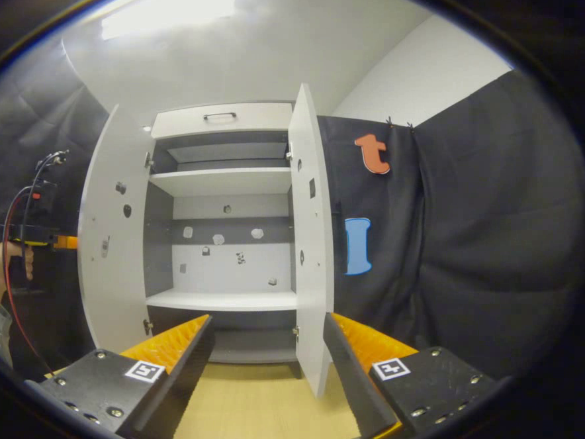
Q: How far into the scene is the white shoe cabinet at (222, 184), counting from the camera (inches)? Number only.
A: 29.9
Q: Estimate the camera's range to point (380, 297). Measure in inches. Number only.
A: 39.4
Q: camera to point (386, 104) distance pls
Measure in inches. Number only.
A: 59.1
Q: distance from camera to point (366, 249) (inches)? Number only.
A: 40.9
